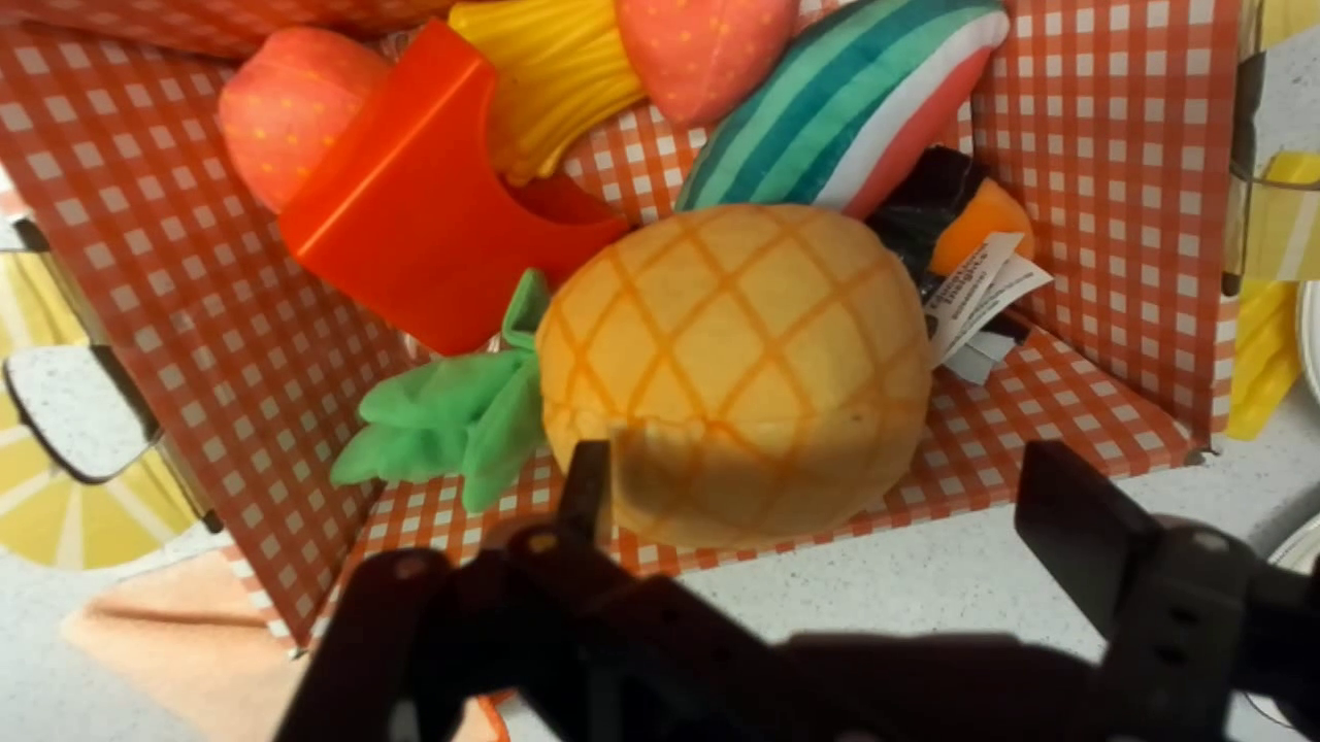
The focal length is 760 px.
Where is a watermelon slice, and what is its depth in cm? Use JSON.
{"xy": [824, 113], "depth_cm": 19.2}
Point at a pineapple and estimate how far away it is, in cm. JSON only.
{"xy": [731, 350], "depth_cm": 15.3}
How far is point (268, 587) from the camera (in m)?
0.19
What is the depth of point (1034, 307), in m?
0.23
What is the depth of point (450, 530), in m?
0.21
